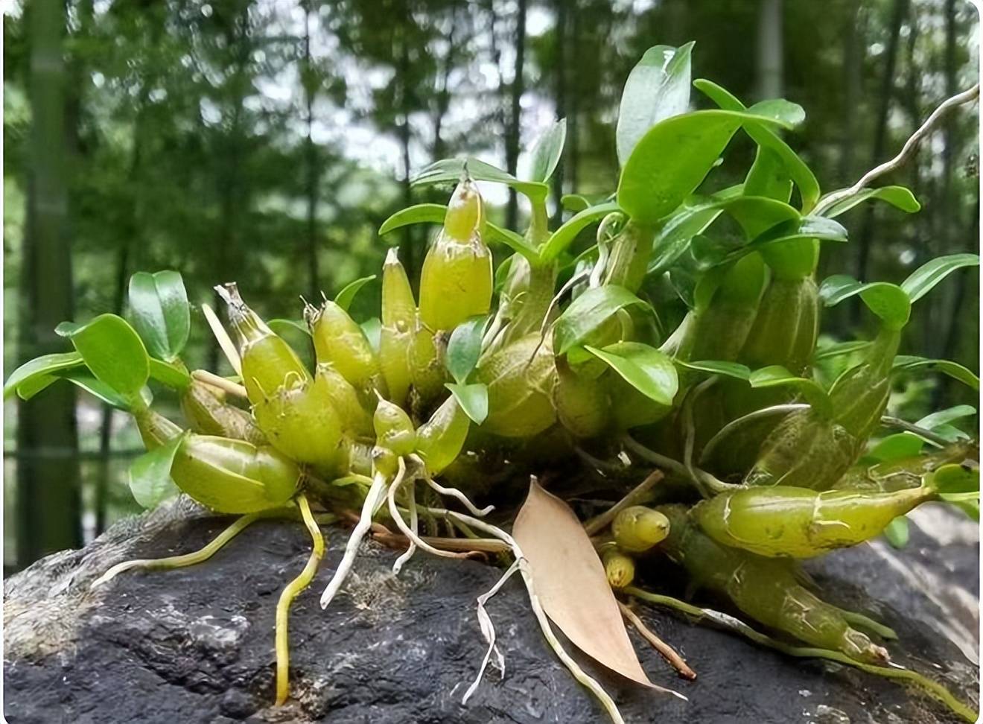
The distance of the small green leaf at 438,217 from the oval green leaf at 642,369 is about 8.5 centimeters.
The distance from the camera to the fallen dry leaf at 573,582 comes out to 28.5 centimeters.
From the viewpoint of this photo, the oval green leaf at 642,369 is 27.7 centimeters away.
Comparing how far the twisting white root at 184,558 and the small green leaf at 438,217 are from the camera, the farther is the small green leaf.
